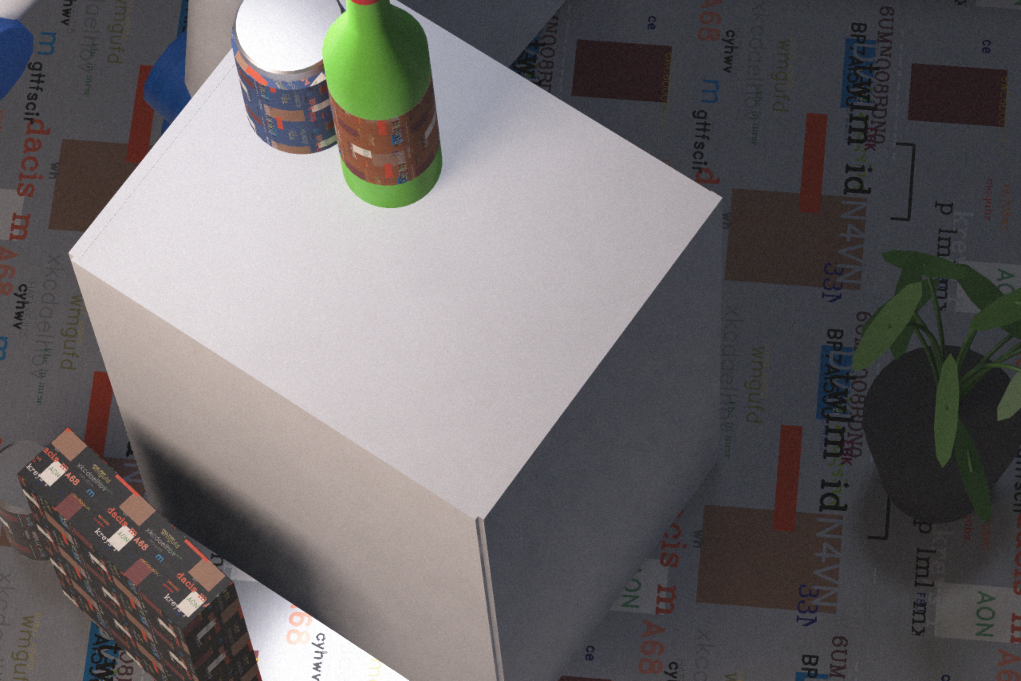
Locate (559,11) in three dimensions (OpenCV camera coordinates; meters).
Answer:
(0.044, -0.297, 3.895)

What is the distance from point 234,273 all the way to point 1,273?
2.098ft

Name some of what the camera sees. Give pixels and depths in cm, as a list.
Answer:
- jar (285, 71): 313.7 cm

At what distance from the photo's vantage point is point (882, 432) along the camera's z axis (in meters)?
3.59

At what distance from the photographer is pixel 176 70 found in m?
3.73

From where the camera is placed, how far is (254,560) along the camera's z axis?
3638 mm

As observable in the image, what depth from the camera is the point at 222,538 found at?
364.6 centimetres

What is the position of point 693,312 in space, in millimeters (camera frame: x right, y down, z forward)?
(142, -21, 3351)

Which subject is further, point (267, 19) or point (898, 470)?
point (898, 470)

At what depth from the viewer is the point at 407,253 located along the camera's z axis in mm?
3225

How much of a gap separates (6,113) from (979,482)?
98.4 centimetres

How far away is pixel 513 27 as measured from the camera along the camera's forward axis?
3818mm

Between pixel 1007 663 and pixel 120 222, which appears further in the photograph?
pixel 1007 663

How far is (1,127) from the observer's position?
3871 mm

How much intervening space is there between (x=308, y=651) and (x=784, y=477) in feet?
1.43

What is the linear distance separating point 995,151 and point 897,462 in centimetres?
37.7

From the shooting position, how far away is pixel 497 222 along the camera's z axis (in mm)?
3232

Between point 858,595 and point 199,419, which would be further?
point 858,595
